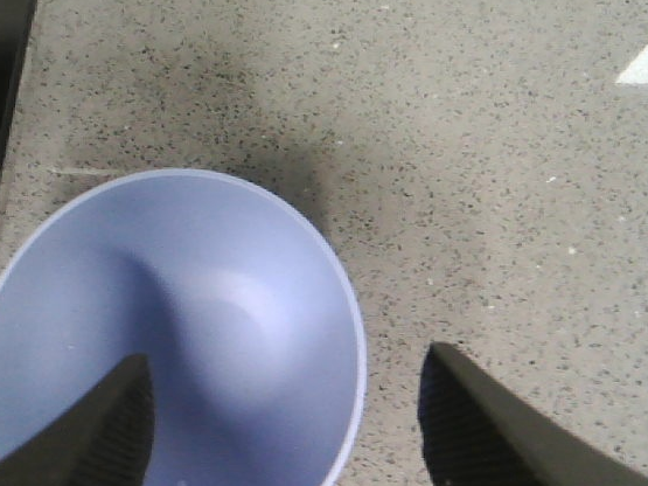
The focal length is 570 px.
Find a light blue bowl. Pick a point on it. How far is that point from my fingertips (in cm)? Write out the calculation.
Where the fingertips would meet: at (292, 390), depth: about 11.7 cm
Light blue bowl: at (189, 268), depth: about 28.3 cm
Forward = object depth - fingertip depth = 28.3 - 11.7 = 16.6 cm
Right of the fingertips: about -5.0 cm
Down from the fingertips: about -1.6 cm
Total distance = sqrt(forward^2 + right^2 + down^2) = sqrt(16.6^2 + (-5.0)^2 + (-1.6)^2) = 17.4 cm
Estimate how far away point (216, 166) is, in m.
0.31
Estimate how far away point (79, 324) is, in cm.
26.7
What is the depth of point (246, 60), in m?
0.33
